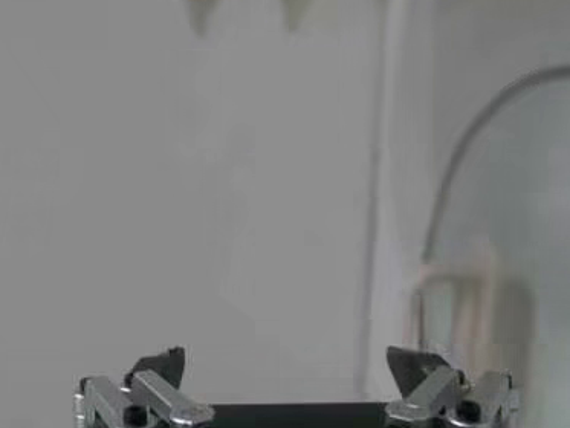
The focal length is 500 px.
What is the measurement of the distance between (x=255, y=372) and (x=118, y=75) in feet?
1.248

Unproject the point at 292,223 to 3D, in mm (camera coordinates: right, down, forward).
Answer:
(8, 12, 591)

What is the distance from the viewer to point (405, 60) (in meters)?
0.508

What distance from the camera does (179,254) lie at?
1.908 feet

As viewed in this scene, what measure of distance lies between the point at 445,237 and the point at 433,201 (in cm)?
4.4

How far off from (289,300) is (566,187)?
1.264ft

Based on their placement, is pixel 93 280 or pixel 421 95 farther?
pixel 93 280

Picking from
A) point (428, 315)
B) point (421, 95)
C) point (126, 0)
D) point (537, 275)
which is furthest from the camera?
point (126, 0)

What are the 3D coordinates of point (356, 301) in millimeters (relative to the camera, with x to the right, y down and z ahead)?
(85, 105, 600)

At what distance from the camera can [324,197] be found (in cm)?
59.3

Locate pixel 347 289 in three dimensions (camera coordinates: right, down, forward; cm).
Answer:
(7.4, 9.0, 59.9)

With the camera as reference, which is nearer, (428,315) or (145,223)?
(428,315)

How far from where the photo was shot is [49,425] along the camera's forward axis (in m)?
0.576

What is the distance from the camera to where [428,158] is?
17.18 inches

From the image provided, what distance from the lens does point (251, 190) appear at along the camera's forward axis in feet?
1.921

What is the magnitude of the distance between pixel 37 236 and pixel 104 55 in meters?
0.220

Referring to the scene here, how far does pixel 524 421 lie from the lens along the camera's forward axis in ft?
0.888

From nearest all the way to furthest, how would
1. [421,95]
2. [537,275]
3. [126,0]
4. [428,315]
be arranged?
1. [537,275]
2. [428,315]
3. [421,95]
4. [126,0]

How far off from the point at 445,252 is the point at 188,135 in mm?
324

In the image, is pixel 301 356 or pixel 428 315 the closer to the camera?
pixel 428 315

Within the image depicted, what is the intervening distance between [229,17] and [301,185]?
0.207 metres

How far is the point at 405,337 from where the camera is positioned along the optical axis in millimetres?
467

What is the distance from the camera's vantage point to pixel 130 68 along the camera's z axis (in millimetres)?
569
